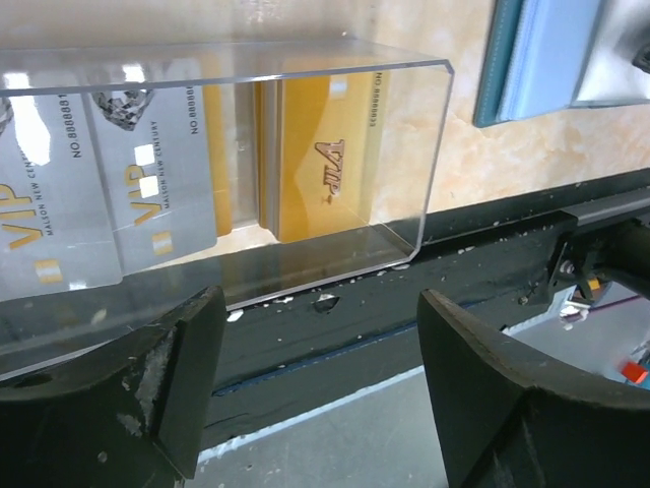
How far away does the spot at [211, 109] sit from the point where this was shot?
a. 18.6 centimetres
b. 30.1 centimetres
a
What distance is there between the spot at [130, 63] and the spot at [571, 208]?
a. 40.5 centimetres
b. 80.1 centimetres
a
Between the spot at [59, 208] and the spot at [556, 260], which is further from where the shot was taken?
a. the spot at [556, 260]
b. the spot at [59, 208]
a
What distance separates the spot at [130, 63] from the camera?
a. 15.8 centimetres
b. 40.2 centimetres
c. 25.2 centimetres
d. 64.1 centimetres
a
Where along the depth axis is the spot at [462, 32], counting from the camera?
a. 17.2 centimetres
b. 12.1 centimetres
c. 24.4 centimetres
c
